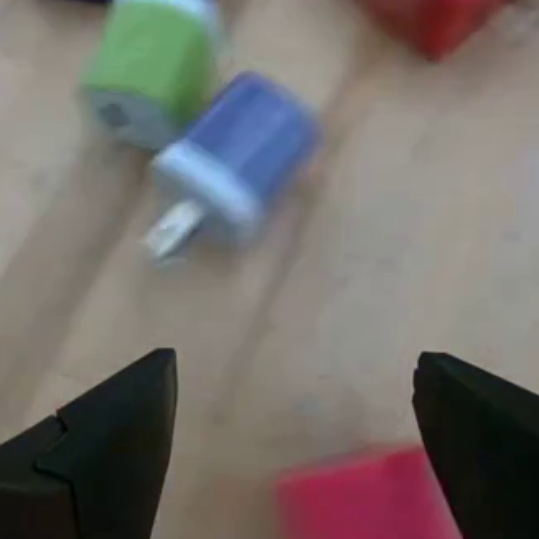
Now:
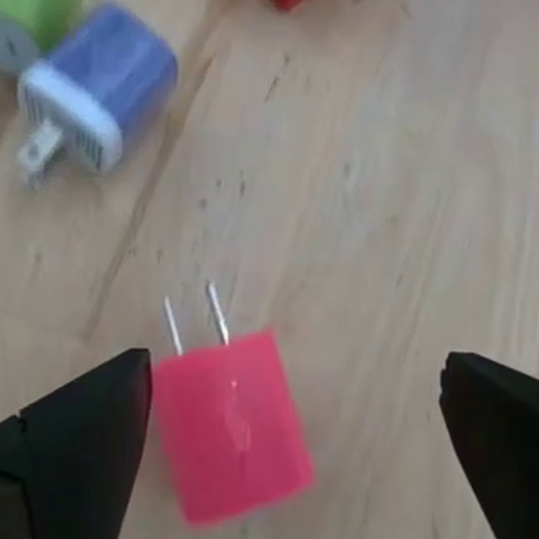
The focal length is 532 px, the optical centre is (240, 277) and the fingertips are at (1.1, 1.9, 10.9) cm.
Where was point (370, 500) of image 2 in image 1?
out of view
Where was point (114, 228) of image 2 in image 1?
[248, 305]
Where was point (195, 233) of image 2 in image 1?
[335, 311]
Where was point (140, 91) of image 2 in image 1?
[279, 162]
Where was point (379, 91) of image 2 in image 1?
out of view
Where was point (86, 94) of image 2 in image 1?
[222, 169]
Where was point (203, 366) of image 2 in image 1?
[345, 468]
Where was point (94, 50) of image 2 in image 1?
[232, 122]
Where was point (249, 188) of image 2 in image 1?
[393, 261]
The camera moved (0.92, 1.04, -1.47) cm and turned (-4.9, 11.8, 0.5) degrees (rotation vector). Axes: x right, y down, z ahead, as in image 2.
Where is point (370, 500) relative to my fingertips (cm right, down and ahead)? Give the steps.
In image 1: out of view, so can't triangulate
Estimated depth: about 14.8 cm
Right of the camera = (x - centre x) * depth / focal length = (370 - 240) * 14.8 / 532 = 3.6 cm
Down from the camera = (y - centre y) * depth / focal length = (500 - 277) * 14.8 / 532 = 6.2 cm
From the fingertips = (right, down, depth) - fingertips = (3.6, 6.2, 14.8) - (1.1, 1.9, 10.9) = (2.5, 4.3, 3.9) cm
Would the fingertips close on that exact spot? no
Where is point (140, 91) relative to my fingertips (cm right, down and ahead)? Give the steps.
In image 1: (279, 162)
Lens distortion: small
Without the rotation = (279, 162) rotated by (4.9, -11.8, -0.5) degrees = (167, 112)
Shift in x = 167 - 140 = 27 px
Pixels from centre = 167 - 240 = -73 px
Depth = (focal length * move right - pixels from centre * move ahead) / shift = (532 * 0.92 - (-73) * (-1.47)) / 27 = (489.44 - 107.31) / 27 = 382.13 / 27 = 14.2 cm
Right of the camera = (x - centre x) * depth / focal length = (140 - 240) * 14.2 / 532 = -2.7 cm
Down from the camera = (y - centre y) * depth / focal length = (91 - 277) * 14.2 / 532 = -5.0 cm
From the fingertips = (right, down, depth) - fingertips = (-2.7, -5.0, 14.2) - (1.1, 1.9, 10.9) = (-3.8, -6.9, 3.3) cm
Would the fingertips close on that exact spot? no
